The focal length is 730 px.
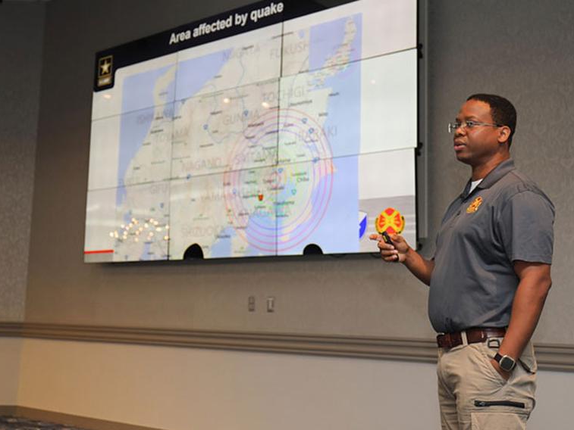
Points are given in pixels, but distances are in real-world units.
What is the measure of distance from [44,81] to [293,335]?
321 centimetres

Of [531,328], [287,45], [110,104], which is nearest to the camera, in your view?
[531,328]

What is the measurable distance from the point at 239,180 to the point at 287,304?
2.60 feet

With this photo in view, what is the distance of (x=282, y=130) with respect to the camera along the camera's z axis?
407 centimetres

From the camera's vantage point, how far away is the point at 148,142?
15.7ft

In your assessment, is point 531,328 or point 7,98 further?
point 7,98

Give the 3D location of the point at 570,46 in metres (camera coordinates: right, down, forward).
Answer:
(1.24, -0.74, 3.18)

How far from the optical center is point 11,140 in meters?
5.79

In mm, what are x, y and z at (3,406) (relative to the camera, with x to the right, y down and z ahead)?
(-2137, 1448, 5484)

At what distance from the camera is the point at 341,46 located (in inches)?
152

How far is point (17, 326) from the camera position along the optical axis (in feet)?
18.2

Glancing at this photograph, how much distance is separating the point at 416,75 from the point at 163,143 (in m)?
1.85

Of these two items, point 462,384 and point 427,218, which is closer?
point 462,384

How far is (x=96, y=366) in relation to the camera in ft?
16.3

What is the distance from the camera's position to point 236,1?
4.48 m

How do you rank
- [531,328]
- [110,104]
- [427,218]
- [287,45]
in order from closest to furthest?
[531,328] → [427,218] → [287,45] → [110,104]

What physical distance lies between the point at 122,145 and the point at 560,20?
2.91 meters

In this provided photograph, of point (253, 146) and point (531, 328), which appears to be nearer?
point (531, 328)

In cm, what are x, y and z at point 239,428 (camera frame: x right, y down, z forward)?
(-27, 121, 411)

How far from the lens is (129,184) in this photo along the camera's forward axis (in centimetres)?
483

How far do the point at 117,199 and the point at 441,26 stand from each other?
2.45 m

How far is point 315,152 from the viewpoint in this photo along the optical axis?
3.89 m

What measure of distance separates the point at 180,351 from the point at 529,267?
9.60 feet
